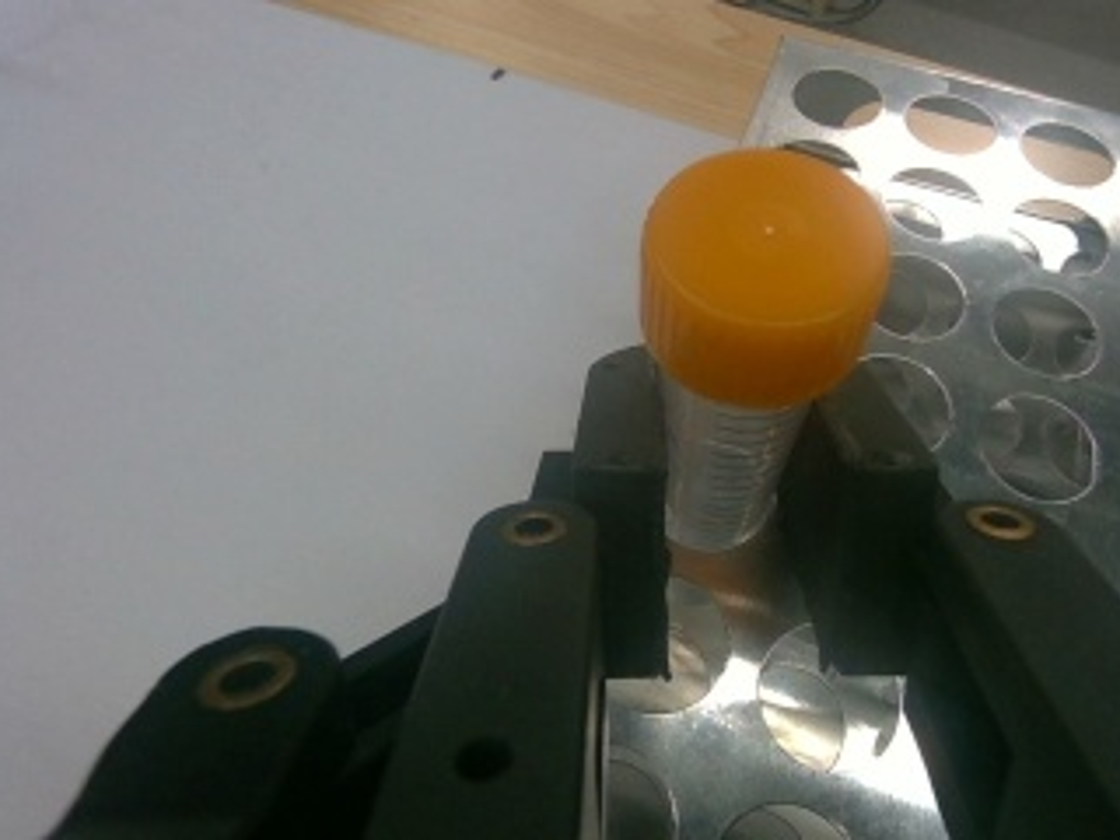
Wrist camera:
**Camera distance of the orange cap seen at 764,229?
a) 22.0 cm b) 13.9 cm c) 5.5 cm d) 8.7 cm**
c) 5.5 cm

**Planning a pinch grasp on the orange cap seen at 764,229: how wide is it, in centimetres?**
1.7 cm

